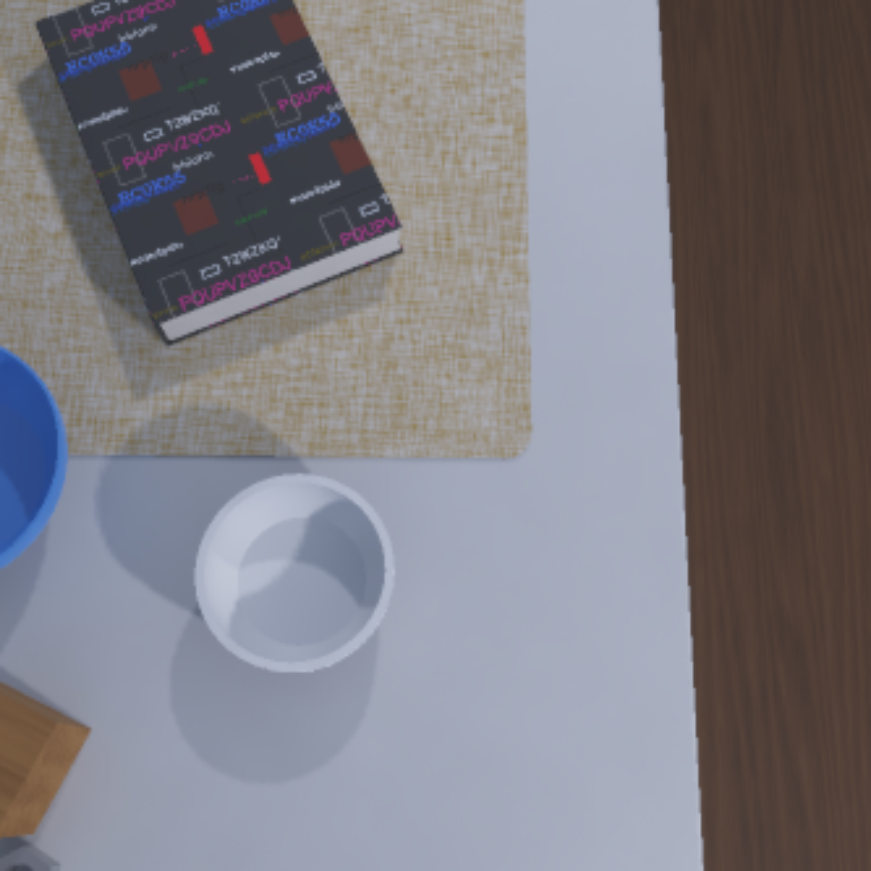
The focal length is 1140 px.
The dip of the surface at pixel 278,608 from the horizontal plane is 0°.
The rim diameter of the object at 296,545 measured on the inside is 8 cm.
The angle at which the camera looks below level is 73°.
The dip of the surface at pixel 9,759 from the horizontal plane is 0°.
